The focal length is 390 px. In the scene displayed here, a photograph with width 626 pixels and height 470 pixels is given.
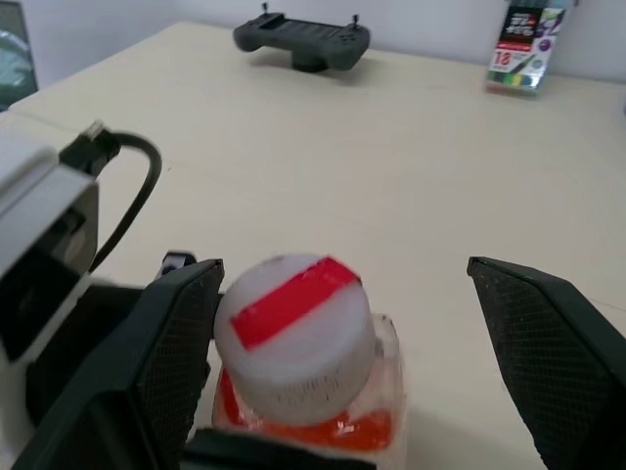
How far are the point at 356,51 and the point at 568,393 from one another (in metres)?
0.529

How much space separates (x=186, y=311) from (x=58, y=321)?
0.198 ft

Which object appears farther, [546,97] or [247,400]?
[546,97]

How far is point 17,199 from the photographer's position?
0.089 m

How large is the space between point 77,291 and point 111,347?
67mm

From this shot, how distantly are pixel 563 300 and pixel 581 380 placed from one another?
15 millimetres

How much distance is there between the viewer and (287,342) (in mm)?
90

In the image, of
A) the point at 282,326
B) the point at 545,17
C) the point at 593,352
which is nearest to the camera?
the point at 593,352

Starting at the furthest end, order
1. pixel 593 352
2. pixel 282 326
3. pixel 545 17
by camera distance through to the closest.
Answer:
pixel 545 17, pixel 282 326, pixel 593 352

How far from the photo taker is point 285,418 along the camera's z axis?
95mm

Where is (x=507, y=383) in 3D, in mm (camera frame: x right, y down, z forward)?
(44, 33, 85)

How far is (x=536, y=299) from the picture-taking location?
7.5cm

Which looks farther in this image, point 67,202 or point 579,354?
point 67,202

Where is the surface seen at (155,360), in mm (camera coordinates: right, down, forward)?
(-25, 21, 62)

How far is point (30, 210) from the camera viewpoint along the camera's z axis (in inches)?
3.58

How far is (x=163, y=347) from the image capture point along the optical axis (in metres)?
0.065

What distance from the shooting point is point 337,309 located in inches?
3.68

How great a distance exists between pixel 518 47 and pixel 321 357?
0.536 m

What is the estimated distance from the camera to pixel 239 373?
0.092 metres

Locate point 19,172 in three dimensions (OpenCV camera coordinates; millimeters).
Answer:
(-68, -14, 89)

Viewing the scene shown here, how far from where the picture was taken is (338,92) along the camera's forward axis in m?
0.541

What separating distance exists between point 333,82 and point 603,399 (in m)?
0.560

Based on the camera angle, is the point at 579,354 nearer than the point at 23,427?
Yes
